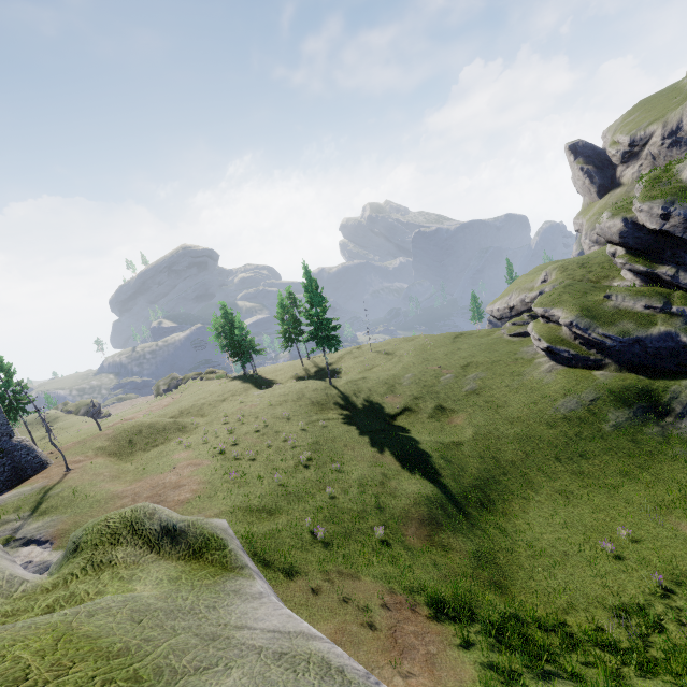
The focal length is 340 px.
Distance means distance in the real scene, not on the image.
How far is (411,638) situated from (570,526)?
13.0 m

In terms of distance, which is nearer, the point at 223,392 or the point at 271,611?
the point at 271,611

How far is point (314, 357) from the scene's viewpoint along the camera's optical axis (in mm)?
68063

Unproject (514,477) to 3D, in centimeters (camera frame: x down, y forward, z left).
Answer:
(974, 2478, -1234)

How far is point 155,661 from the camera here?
183cm

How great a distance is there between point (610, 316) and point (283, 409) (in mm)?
32300

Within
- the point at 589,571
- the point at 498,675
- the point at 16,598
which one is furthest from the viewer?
the point at 589,571

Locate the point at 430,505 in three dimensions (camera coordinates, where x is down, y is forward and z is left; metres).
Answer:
(10.28, 21.66, -5.50)

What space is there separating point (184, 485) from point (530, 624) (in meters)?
19.8

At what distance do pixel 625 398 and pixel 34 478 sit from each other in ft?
154

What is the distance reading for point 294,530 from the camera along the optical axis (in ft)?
59.8

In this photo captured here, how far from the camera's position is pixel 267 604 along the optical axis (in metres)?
2.97

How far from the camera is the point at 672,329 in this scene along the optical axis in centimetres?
2687

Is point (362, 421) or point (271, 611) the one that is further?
point (362, 421)

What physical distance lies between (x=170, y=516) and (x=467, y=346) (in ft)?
151

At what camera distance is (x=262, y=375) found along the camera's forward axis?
58.1m

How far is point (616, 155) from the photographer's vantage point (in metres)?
54.3

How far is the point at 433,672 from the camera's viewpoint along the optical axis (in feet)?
36.2

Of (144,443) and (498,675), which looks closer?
(498,675)

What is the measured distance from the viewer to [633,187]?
171 ft

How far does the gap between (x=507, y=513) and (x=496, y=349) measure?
77.3 feet

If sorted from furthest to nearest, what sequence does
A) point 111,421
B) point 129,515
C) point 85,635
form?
1. point 111,421
2. point 129,515
3. point 85,635

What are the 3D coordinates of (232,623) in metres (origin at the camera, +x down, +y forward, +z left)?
(2.02, 2.47, 0.80)
